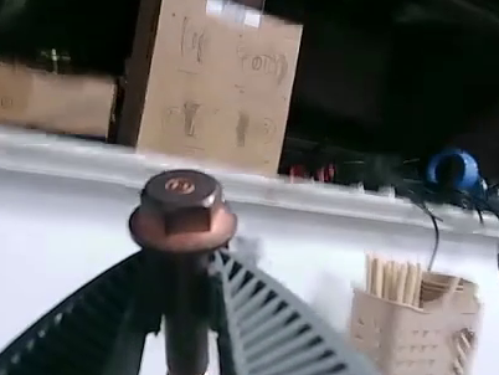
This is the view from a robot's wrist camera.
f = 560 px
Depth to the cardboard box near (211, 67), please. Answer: 30.9 in.
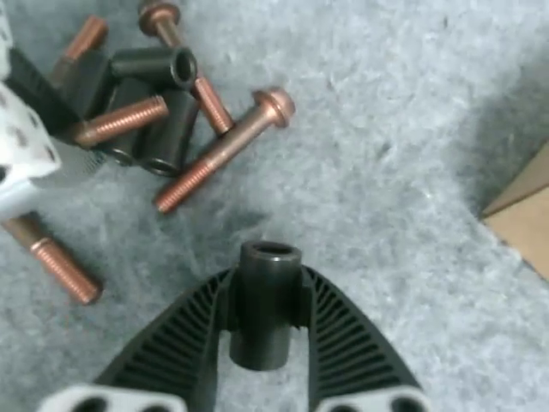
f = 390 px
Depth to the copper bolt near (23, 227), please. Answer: 5.8 in.
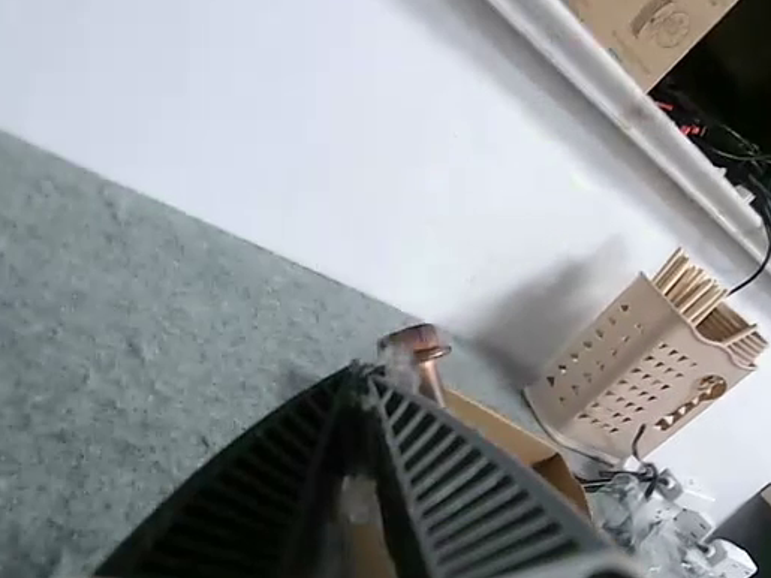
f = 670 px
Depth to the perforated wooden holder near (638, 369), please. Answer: 23.6 in.
